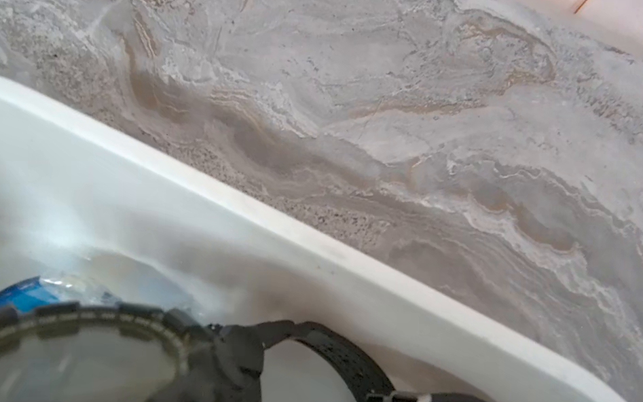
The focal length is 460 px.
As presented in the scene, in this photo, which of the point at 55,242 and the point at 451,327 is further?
the point at 55,242

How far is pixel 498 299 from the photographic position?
0.640ft

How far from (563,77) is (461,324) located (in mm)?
190

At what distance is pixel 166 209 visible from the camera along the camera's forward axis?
12.1 cm

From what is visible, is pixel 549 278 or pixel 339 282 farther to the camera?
pixel 549 278

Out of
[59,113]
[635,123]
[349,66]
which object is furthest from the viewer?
[635,123]

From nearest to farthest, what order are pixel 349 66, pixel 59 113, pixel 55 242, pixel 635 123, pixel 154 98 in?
1. pixel 59 113
2. pixel 55 242
3. pixel 154 98
4. pixel 349 66
5. pixel 635 123

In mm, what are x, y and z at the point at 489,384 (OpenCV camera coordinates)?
(46, 48, 128)

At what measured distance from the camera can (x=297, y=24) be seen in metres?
0.233

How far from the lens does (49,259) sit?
0.147 metres

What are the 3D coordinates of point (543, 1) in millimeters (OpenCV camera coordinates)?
(120, -100, 285)

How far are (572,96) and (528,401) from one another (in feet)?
0.584

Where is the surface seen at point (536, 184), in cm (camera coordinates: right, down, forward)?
(9.7, -0.5, 22.7)

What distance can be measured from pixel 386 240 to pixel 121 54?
0.139 metres

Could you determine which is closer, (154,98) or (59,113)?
(59,113)

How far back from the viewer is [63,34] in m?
0.199

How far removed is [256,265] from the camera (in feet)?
0.419

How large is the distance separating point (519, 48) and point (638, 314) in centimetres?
13.4

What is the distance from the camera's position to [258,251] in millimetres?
122

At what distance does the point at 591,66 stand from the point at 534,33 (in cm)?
3.3

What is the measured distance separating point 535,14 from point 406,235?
0.154m

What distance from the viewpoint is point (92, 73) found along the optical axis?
19.4 cm

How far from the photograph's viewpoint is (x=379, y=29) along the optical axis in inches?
9.63
